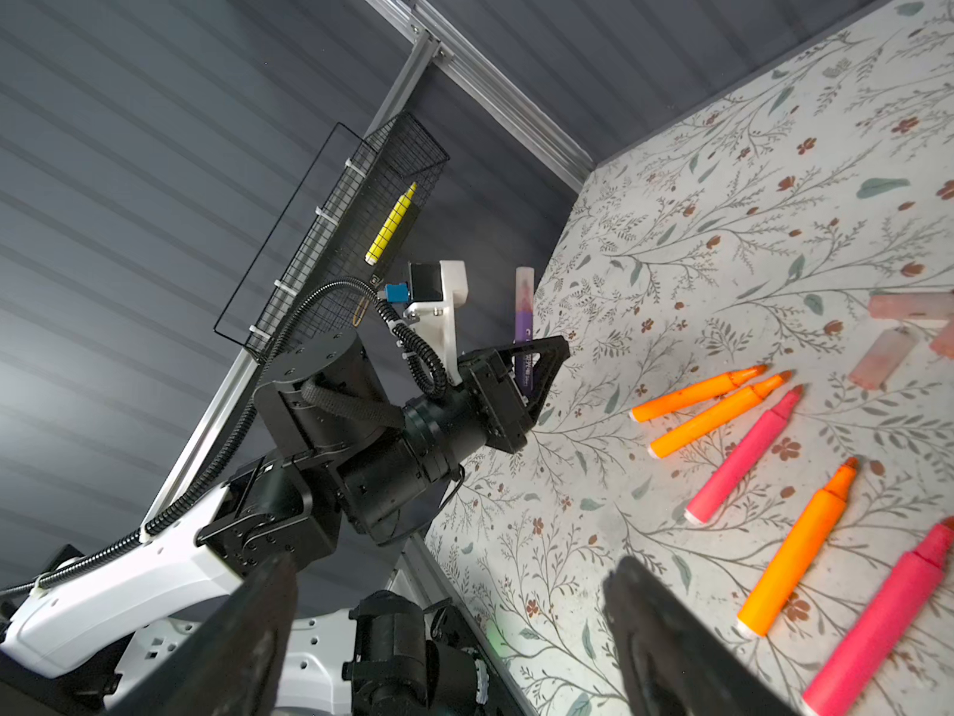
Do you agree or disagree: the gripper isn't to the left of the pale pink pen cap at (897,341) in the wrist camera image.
disagree
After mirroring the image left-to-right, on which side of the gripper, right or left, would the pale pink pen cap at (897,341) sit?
left
